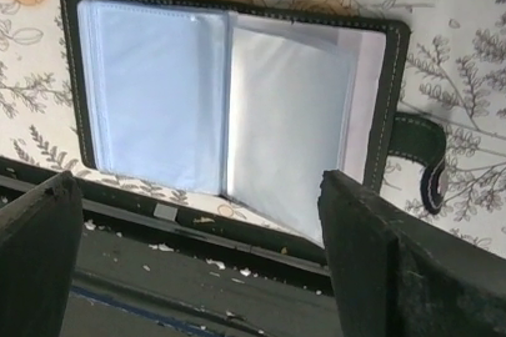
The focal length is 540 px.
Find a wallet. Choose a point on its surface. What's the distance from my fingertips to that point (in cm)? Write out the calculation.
Where the fingertips would meet: at (199, 181), depth ≈ 14.9 cm
Wallet: at (235, 95), depth ≈ 24.6 cm
Forward = object depth - fingertip depth = 24.6 - 14.9 = 9.7 cm
Right of the fingertips ≈ 1.6 cm
Down from the fingertips ≈ -2.7 cm
Distance = √(forward² + right² + down²) = √(9.7² + 1.6² + (-2.7)²) = 10.2 cm
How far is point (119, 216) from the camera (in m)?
0.331
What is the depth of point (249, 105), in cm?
24.5
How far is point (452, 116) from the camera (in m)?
0.222
